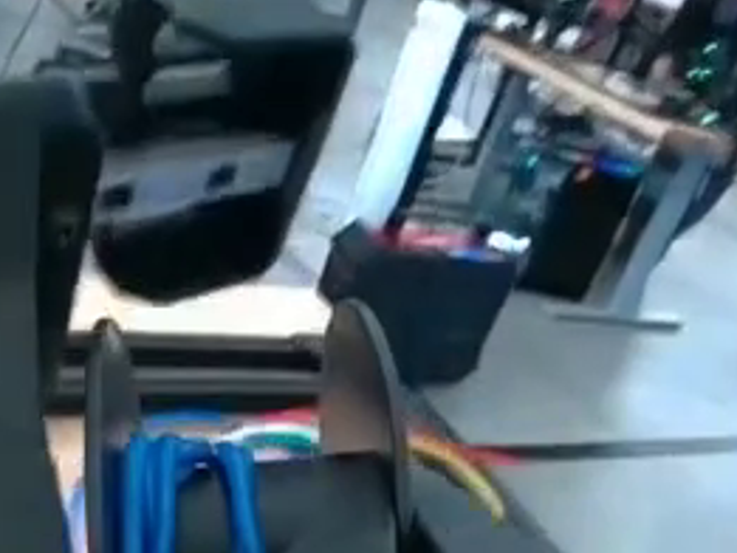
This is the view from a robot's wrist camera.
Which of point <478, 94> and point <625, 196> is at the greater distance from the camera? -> point <478, 94>
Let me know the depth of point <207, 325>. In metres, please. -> roughly 0.68 m
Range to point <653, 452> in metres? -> roughly 2.58 m
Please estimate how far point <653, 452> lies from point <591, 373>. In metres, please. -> roughly 0.42 m
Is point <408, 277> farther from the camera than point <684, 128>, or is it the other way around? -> point <684, 128>
